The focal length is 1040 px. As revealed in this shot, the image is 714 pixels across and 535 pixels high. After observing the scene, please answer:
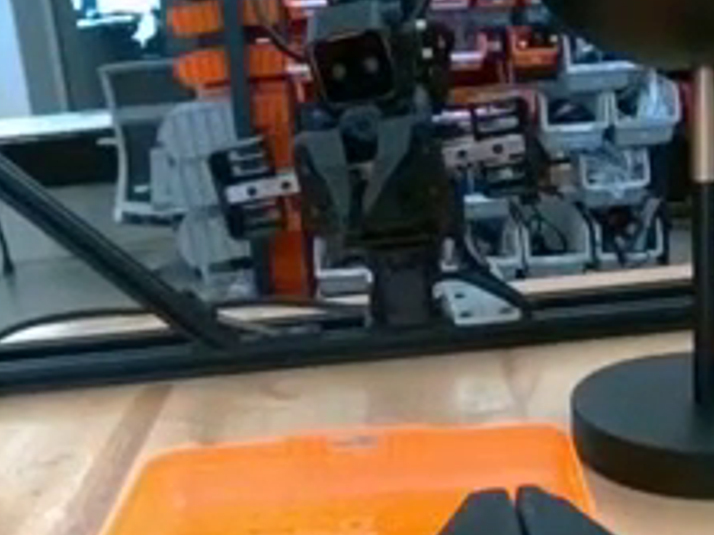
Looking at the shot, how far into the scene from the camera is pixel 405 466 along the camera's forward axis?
0.524m

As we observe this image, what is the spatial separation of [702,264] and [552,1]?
0.520 ft

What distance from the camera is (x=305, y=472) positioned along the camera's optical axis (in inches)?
20.87

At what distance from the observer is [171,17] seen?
2683 millimetres

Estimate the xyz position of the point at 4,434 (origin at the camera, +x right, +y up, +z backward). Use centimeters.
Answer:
(-23.5, -11.2, -70.0)

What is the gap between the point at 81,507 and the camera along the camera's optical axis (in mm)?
574

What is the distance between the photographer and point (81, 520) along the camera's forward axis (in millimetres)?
556

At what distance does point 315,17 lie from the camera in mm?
589

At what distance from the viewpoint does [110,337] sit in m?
0.819

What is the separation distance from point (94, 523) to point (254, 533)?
103 mm

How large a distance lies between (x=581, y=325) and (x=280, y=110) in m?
1.861

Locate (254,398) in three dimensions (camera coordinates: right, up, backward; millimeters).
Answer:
(-69, -91, -710)

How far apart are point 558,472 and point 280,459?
5.59 inches

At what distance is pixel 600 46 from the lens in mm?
527

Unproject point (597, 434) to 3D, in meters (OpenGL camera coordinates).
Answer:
(0.130, -0.090, -0.548)

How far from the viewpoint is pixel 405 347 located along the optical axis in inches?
29.87
